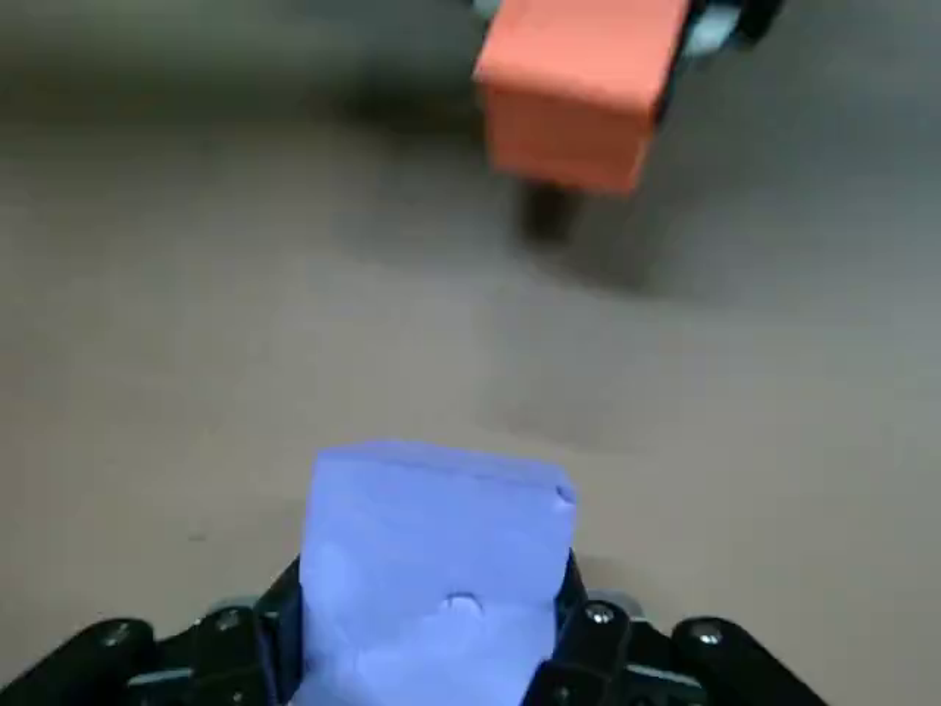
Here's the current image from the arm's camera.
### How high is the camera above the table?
0.270 metres

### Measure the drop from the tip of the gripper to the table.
0.111 metres

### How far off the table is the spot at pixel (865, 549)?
0.000 metres

